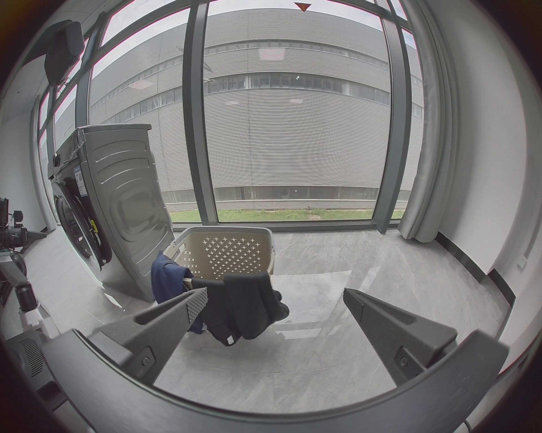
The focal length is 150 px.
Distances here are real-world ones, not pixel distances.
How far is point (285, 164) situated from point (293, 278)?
0.76 meters

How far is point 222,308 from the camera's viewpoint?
38.3cm

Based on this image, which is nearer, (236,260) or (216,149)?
(236,260)

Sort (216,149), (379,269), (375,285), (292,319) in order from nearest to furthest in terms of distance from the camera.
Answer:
(292,319)
(375,285)
(379,269)
(216,149)

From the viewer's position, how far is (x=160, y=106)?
2.474 ft

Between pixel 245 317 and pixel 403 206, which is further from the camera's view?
pixel 403 206

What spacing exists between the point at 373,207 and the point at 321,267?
2.704 ft

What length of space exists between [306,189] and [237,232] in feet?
2.37

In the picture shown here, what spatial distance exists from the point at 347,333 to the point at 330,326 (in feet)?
0.26

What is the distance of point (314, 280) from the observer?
0.74m

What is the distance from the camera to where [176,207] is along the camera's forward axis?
115.1cm

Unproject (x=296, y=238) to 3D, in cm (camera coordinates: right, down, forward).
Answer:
(19.3, 17.1, 109.8)

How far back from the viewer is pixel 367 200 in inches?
45.50

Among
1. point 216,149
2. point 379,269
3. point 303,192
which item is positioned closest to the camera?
point 379,269

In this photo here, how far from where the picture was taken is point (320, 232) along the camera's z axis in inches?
45.98

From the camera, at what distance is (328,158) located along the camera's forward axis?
100.3 centimetres

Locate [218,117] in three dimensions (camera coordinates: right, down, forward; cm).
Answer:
(-35.9, -67.9, 86.2)

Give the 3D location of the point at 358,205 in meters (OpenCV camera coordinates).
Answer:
(0.763, -0.092, 1.182)

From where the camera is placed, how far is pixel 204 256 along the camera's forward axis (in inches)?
25.27

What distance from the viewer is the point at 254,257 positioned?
0.63 metres

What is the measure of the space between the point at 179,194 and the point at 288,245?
3.152 ft

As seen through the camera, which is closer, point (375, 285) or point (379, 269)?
point (375, 285)

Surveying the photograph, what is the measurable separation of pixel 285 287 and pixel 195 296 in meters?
0.71
